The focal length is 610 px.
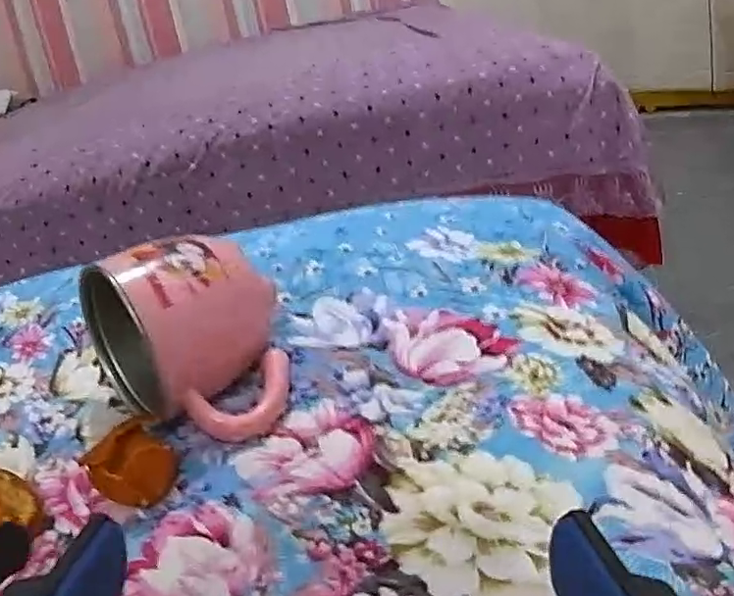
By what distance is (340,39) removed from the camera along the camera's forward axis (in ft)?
4.856

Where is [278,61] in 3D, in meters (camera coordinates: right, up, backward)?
(-0.200, 0.557, -1.330)

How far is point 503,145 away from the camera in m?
0.907

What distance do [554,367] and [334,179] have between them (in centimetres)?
72.2

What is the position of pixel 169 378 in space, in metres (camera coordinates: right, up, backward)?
(-0.078, -0.031, -0.230)

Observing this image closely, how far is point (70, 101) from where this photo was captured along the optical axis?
70.12 inches

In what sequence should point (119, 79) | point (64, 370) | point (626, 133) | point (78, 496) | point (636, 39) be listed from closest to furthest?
point (78, 496) < point (64, 370) < point (626, 133) < point (119, 79) < point (636, 39)

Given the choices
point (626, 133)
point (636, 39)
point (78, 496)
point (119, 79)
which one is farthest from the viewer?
point (636, 39)

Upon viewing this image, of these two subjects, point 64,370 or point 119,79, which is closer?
point 64,370

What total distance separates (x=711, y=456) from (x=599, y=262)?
148 millimetres

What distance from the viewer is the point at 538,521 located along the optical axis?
0.178m

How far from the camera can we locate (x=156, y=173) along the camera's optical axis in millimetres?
889

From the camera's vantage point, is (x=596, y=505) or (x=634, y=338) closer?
(x=596, y=505)

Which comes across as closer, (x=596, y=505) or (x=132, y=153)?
(x=596, y=505)

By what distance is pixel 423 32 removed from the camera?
1.331 m

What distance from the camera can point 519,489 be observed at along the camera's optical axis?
0.624 ft

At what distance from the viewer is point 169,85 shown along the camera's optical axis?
139.7cm

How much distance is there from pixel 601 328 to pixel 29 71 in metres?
3.104

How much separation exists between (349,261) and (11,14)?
301.2cm

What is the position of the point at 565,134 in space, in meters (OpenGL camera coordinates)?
(0.314, 0.261, -0.898)

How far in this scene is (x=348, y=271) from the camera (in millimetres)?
329

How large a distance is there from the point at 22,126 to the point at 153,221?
1050mm

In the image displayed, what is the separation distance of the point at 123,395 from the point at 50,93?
9.663 feet
